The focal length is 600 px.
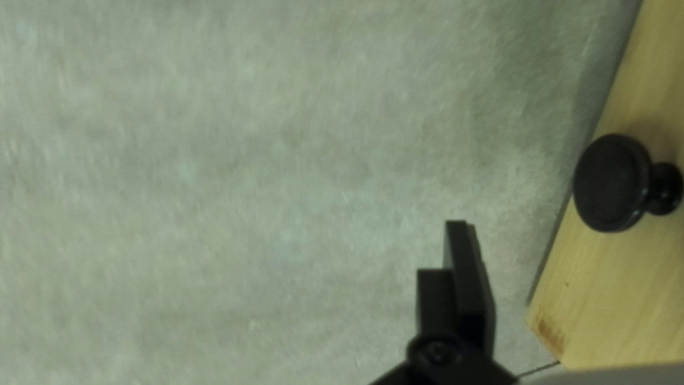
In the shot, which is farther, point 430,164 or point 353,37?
point 430,164

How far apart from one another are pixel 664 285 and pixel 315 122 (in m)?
0.124

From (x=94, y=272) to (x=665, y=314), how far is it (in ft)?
0.597

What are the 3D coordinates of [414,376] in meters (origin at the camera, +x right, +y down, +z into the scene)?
(0.013, 0.032, 0.103)

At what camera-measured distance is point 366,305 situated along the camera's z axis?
22.9 centimetres

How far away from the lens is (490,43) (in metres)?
0.200

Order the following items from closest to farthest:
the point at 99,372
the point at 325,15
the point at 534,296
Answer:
1. the point at 325,15
2. the point at 99,372
3. the point at 534,296

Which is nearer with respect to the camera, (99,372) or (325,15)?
(325,15)

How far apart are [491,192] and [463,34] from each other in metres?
0.062

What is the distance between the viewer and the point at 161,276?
200mm

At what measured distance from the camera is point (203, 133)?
7.29 inches

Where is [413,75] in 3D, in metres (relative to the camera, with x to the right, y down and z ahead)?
(0.024, -0.038, 0.196)

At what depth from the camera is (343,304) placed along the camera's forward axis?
226 mm

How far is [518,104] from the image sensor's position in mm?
212

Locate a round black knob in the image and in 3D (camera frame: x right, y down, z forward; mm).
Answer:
(613, 183), at (83, -3, 177)

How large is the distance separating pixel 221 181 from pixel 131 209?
0.028m

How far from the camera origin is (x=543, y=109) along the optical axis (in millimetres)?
216

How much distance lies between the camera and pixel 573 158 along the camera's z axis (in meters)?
0.230
